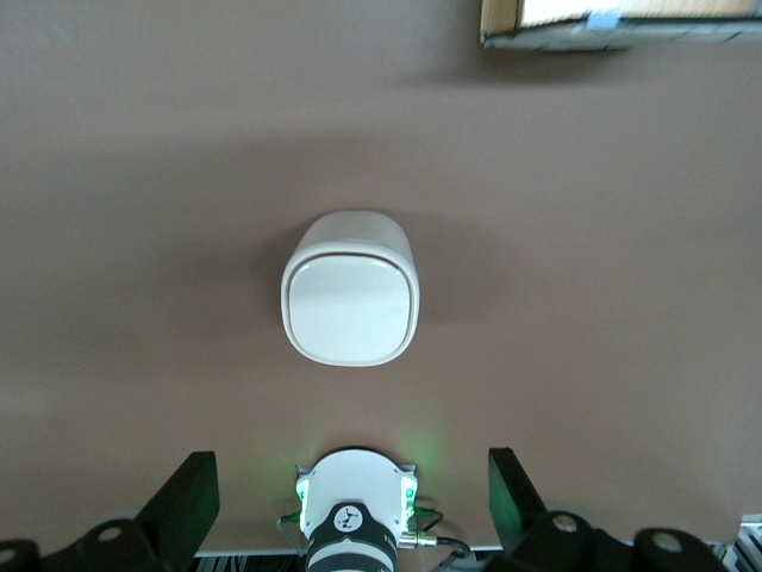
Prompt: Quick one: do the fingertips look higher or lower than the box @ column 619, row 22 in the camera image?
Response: lower

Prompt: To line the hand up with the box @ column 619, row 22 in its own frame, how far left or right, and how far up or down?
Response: 5.2 in to the right, then 7.1 in up

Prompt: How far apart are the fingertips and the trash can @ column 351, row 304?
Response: 11.3 in

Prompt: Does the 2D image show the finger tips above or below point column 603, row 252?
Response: below

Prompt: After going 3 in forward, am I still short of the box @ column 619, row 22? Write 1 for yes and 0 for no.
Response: 1

